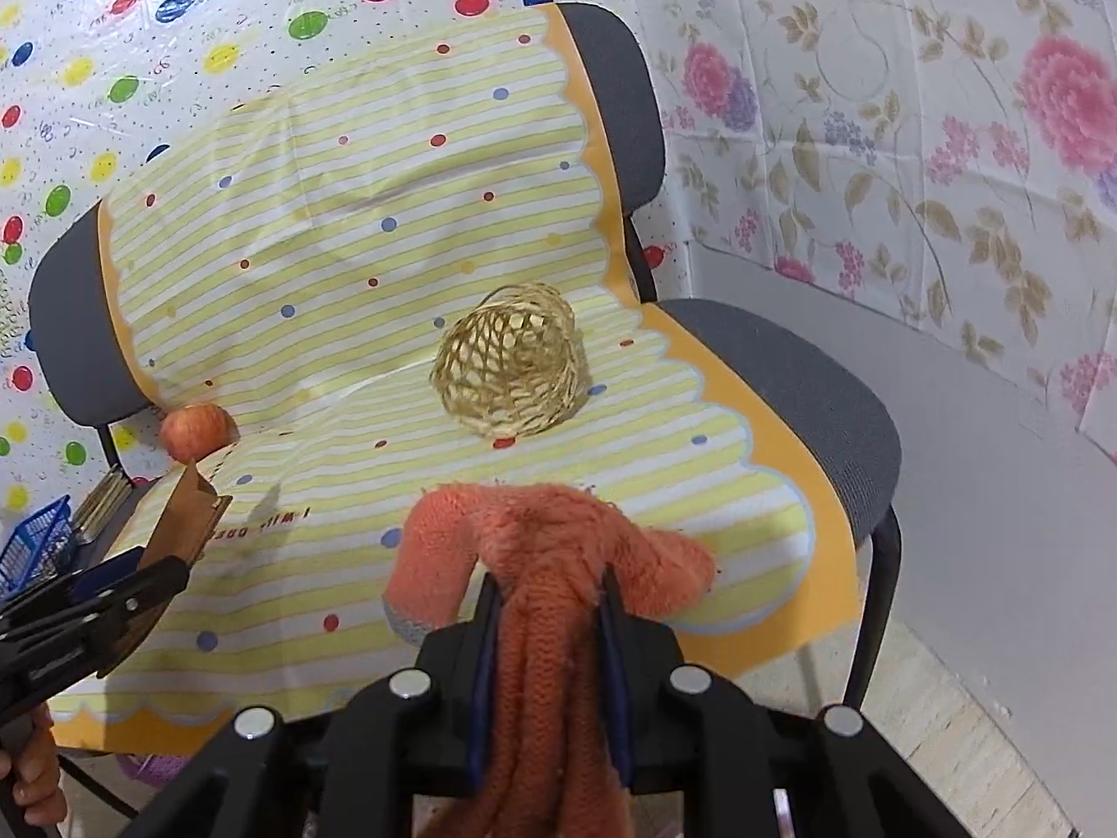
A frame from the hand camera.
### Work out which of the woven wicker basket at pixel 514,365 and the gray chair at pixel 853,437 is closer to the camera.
The gray chair is closest.

